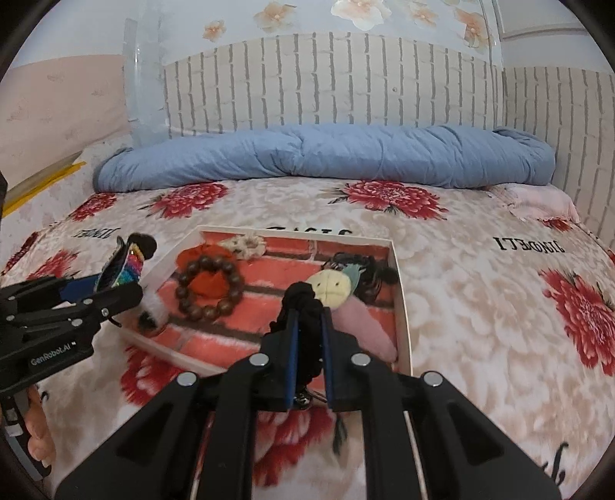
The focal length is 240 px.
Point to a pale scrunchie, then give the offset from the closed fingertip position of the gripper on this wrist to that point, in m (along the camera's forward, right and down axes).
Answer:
[244,244], offset (0.215, -0.096, -0.048)

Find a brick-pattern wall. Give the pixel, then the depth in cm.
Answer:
[327, 85], 88.0 cm

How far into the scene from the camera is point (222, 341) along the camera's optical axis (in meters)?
0.23

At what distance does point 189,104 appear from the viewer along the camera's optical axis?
946mm

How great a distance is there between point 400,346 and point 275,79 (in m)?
1.14

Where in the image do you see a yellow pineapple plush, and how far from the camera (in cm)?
(334, 287), 24.2 cm

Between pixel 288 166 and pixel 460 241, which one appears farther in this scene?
pixel 288 166

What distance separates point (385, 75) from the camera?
0.82 metres

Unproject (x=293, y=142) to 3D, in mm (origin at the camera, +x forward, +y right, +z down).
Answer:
(691, -48, -346)

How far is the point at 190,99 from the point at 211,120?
0.18 m

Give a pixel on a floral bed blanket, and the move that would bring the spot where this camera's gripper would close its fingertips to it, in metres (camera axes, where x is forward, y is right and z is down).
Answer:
(481, 292), offset (0.135, 0.240, 0.020)

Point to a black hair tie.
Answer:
(308, 308)

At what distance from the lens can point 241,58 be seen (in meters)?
0.81

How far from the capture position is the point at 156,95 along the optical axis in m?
0.89

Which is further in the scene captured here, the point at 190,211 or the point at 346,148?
the point at 346,148

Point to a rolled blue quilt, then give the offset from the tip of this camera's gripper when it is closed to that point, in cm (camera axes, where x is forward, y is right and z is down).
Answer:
[327,154], offset (53.4, 5.5, -32.8)

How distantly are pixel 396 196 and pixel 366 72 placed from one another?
719 mm

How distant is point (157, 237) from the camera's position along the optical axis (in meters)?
0.43

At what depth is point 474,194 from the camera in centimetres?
61.5

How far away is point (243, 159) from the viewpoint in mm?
689

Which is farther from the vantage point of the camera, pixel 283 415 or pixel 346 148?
pixel 346 148

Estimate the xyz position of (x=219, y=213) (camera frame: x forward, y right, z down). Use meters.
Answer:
(0.509, -0.203, -0.088)

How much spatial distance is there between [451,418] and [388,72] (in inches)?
47.23
